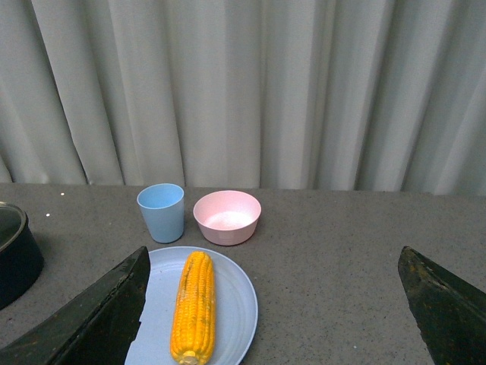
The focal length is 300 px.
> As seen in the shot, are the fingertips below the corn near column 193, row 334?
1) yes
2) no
2
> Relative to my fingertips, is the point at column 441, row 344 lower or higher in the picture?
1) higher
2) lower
2
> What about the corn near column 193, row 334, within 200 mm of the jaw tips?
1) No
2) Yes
1
